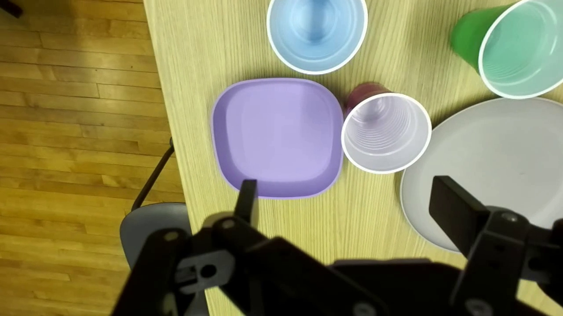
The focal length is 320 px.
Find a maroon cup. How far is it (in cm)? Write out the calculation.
Pixel: (385, 136)
Endpoints: (367, 171), (399, 93)
Apparent size = √((399 − 367)² + (171 − 93)²) = 84 px
Physical size ≈ 10.6 cm
Distance from the camera = focal length × physical size / apparent size = 320 × 10.6 / 84 = 40.4 cm
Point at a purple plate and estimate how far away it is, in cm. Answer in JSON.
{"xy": [277, 132], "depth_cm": 47.4}
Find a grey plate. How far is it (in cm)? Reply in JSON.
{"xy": [492, 163], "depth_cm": 46.1}
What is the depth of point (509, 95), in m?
0.332
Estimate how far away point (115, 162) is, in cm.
147.7
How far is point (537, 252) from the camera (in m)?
0.112
